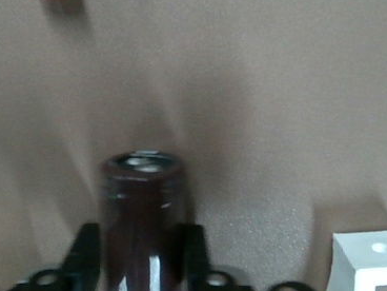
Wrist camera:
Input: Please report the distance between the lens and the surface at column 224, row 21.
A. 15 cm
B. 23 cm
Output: A
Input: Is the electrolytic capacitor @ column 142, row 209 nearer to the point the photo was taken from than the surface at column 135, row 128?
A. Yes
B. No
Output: A
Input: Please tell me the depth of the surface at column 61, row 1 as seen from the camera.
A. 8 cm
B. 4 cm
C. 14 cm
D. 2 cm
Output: C
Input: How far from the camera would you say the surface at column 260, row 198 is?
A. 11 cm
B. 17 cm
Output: B
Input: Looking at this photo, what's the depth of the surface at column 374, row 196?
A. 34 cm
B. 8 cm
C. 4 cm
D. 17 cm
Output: D
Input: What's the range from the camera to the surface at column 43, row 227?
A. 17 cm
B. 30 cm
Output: A
